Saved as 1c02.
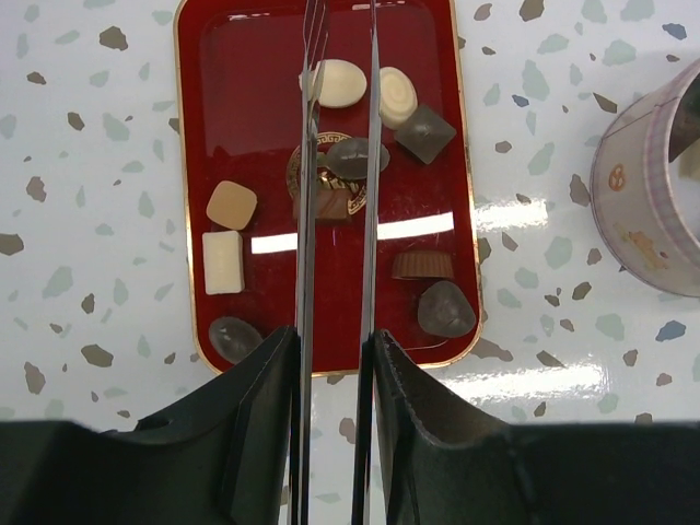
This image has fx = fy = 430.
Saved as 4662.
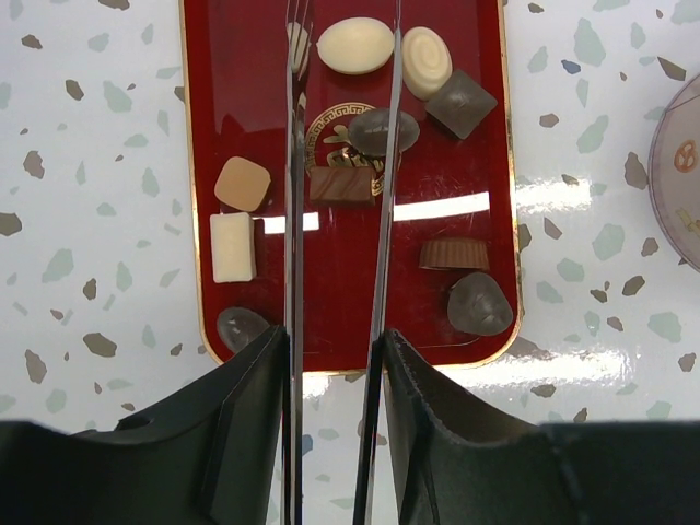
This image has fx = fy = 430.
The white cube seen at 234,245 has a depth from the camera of 22.4 cm.
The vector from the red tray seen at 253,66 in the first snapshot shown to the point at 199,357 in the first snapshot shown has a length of 18.3 cm.
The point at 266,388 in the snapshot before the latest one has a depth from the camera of 9.2 cm.
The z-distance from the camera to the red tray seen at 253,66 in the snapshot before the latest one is 26.9 cm.
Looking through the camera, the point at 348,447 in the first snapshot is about 26.2 cm away.
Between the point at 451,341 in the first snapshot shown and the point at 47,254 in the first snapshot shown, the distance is 25.9 cm.
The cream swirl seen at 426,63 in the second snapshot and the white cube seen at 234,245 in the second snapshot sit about 13.7 cm from each other.
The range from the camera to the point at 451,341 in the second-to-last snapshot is 25.3 cm.
